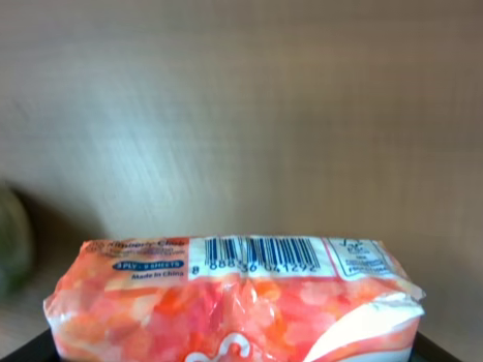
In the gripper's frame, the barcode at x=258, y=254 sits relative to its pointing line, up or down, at 3 cm up.
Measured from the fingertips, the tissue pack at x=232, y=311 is 4 cm away.
